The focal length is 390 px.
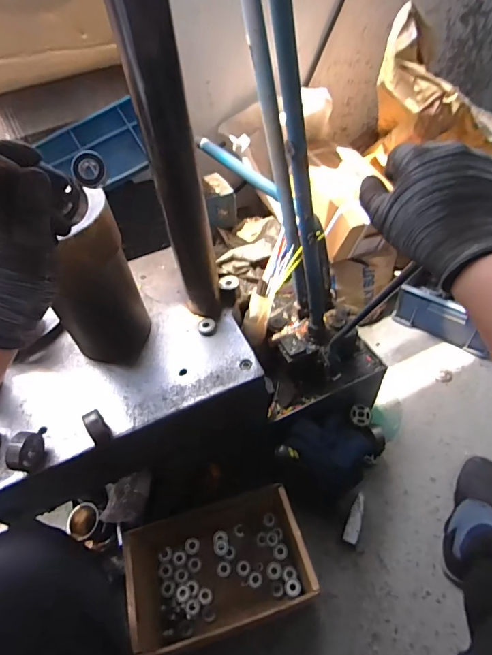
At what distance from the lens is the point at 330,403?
0.772 m

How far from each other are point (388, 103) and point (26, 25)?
82.3cm

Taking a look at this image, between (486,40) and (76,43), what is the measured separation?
127.3 centimetres

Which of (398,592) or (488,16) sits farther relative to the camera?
(488,16)

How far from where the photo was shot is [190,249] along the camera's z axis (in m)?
0.591

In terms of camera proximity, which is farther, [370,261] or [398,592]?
[370,261]

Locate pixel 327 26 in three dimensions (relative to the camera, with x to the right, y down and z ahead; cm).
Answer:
(21.1, -78.0, 100.9)

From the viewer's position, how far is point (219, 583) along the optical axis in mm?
782

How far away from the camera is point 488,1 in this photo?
1.145 metres

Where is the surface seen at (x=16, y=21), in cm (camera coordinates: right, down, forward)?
(-36.9, -49.1, 62.5)

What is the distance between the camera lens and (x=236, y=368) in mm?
630

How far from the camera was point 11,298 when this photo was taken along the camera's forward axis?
0.318 m

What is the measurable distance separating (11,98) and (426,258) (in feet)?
2.500

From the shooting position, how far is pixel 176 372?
0.630 m

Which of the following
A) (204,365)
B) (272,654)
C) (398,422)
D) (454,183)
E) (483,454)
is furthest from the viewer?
(398,422)

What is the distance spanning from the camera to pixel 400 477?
90.9cm

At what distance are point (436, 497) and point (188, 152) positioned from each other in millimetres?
871

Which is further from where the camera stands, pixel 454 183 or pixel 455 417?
pixel 455 417

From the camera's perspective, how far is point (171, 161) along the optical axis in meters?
0.490

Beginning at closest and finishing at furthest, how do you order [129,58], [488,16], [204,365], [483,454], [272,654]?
1. [129,58]
2. [204,365]
3. [272,654]
4. [483,454]
5. [488,16]

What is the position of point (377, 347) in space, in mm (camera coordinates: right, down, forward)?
(386, 59, 1140)

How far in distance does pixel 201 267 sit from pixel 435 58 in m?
1.179

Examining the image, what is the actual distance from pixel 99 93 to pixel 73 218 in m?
0.491
